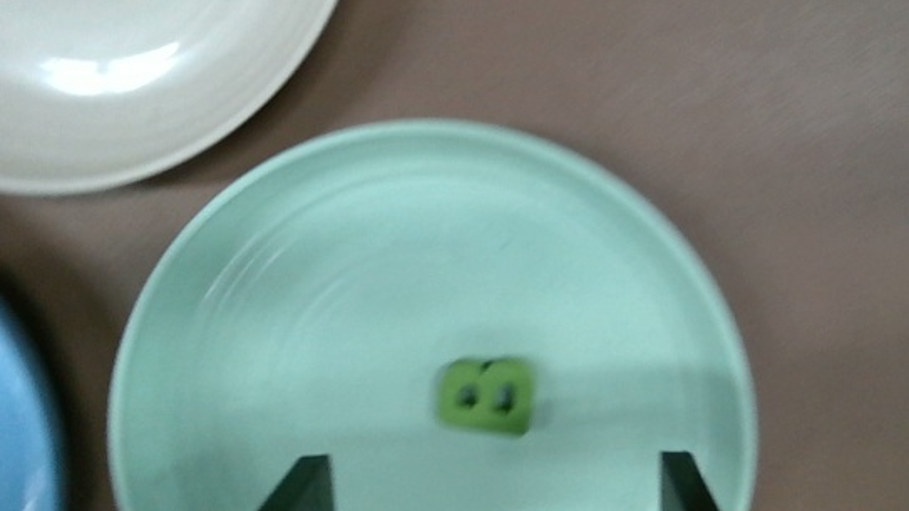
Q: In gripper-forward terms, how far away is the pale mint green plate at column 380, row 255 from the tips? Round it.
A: approximately 0.06 meters
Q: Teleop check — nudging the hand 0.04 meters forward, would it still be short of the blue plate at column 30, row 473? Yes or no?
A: yes
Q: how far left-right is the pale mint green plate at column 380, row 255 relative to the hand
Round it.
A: left by 0.04 meters
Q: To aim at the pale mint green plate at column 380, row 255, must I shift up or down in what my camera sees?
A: up
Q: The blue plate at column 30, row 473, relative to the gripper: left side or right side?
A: left
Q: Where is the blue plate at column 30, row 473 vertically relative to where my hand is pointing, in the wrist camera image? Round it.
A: down by 0.03 meters
